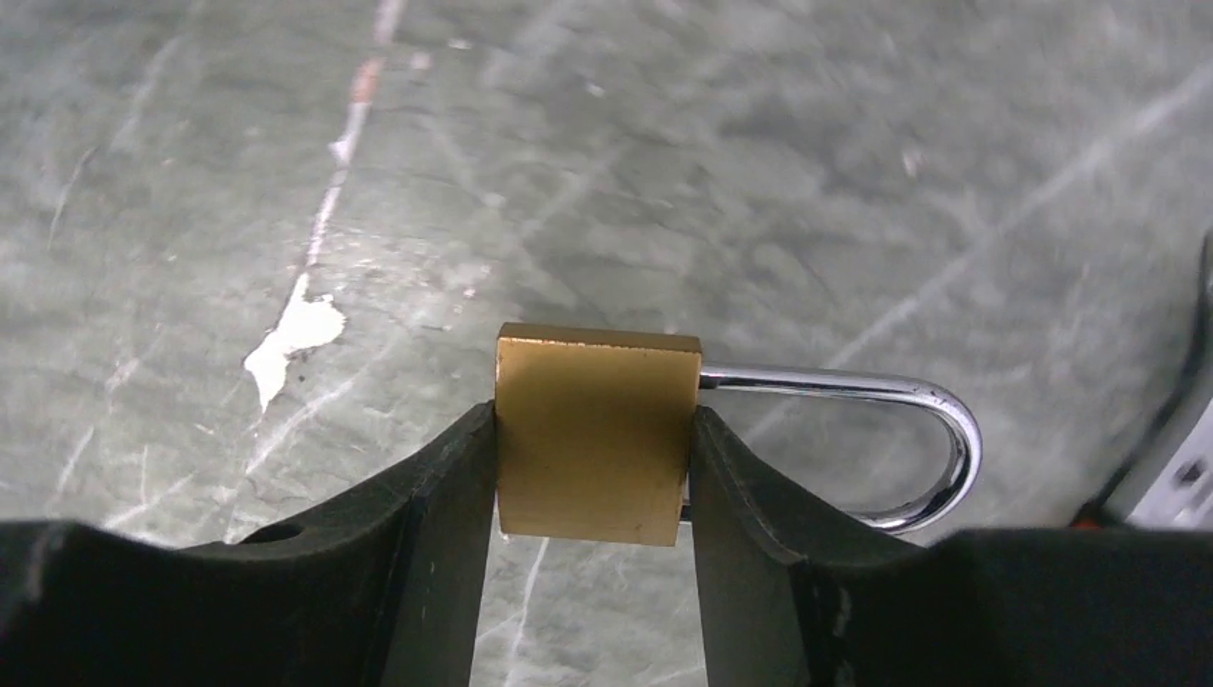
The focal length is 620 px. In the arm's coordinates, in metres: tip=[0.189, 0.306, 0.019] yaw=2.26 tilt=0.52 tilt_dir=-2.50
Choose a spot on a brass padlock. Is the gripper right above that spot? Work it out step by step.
Brass padlock: at (600, 387)
Going straight down, the gripper lands at: (593, 418)
Gap right in the image ≈ 0.002 m
Gap up in the image ≈ 0.014 m
Image right, in the arm's axes = (cos(yaw), sin(yaw)) = (cos(2.26), sin(2.26)) = (-0.636, 0.772)
Image up, in the arm's axes = (-sin(yaw), cos(yaw)) = (-0.772, -0.636)
Move = gap right × image right + gap up × image up = 0.002 × (-0.636, 0.772) + 0.014 × (-0.772, -0.636) = (-0.012, -0.007) m
Target = tip + move = (0.189, 0.306) + (-0.012, -0.007) = (0.177, 0.299) m
Length of the move = √((-0.012)² + (-0.007)²) = 0.014 m
Lined up (within 0.02 m)? 0.014 < 0.02, so yes
